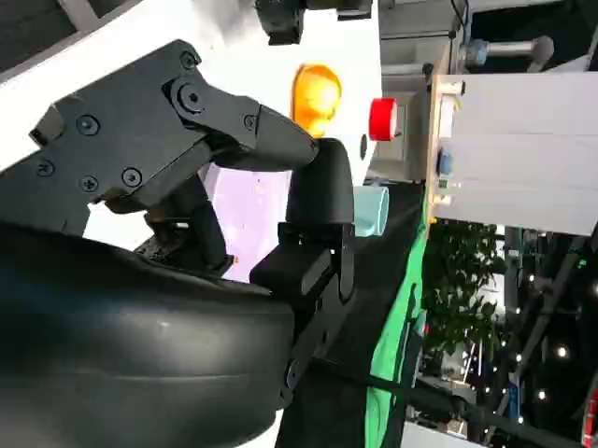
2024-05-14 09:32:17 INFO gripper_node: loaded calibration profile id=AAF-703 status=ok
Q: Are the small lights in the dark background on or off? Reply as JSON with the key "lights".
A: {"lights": "on"}
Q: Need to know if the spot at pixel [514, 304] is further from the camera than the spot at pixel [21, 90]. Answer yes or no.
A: Yes
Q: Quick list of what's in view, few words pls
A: Black gripper, orange object, red-and-white item, pale teal cup, pink-purple item, green cloth, leafy plant, white panels
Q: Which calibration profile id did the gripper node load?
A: The gripper node loaded calibration profile AAF-703.
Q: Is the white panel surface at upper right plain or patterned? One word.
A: Plain
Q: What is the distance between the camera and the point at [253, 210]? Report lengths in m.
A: 0.38 m
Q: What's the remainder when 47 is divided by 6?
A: The remainder is 5, since 6 times 7 is 42.
